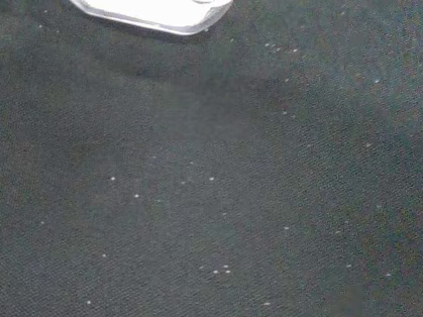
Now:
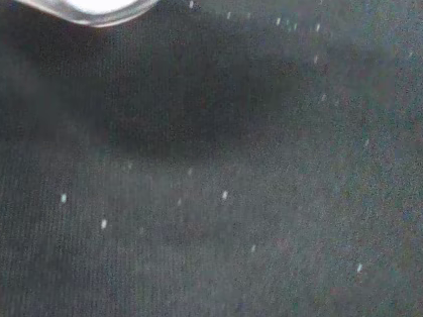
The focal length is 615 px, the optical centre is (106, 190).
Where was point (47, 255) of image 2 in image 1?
[108, 210]
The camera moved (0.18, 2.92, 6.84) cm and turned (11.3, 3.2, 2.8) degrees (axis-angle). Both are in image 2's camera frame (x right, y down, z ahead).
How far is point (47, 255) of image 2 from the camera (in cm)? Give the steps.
Match in image 1: (108, 210)
Lens distortion: small
Without the rotation = (108, 210) rotated by (-11.3, -3.2, -2.8) degrees = (77, 335)
Shift in y = 335 − 255 = 80 px
Pixels from centre = 335 − 190 = 145 px
Depth = (focal length × move down − pixels from centre × move ahead) / shift = (615 × 2.92 − 145 × 6.84) / 80 = (1795.8 − 991.8) / 80 = 804 / 80 = 10.1 cm
